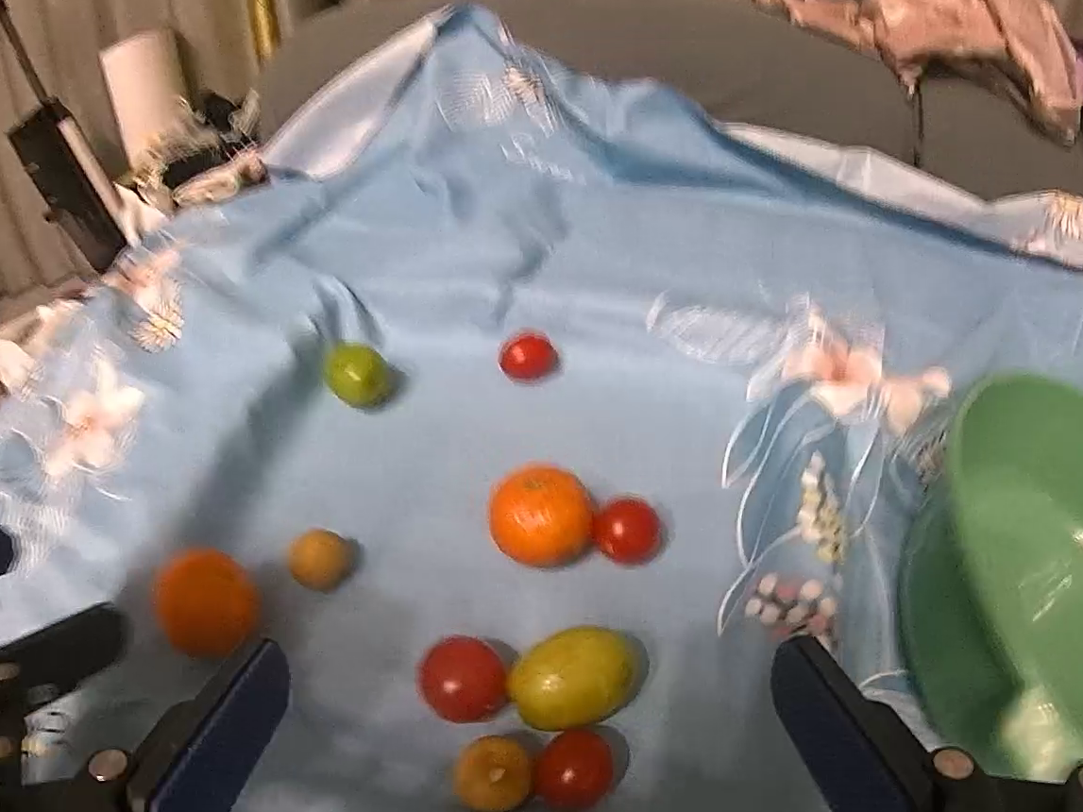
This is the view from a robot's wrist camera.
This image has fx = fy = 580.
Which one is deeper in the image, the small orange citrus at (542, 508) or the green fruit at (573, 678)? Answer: small orange citrus
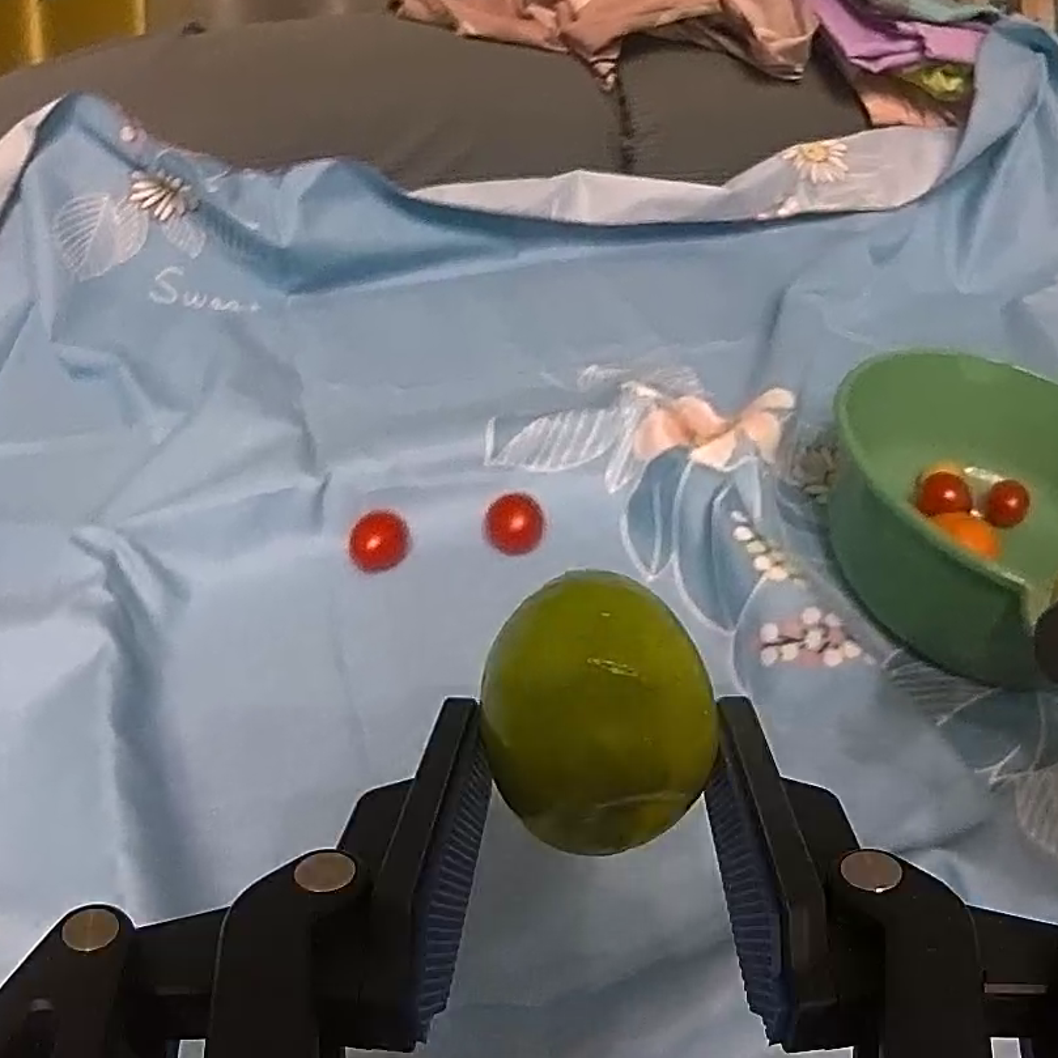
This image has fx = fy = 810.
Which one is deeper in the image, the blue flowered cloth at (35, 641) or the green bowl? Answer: green bowl
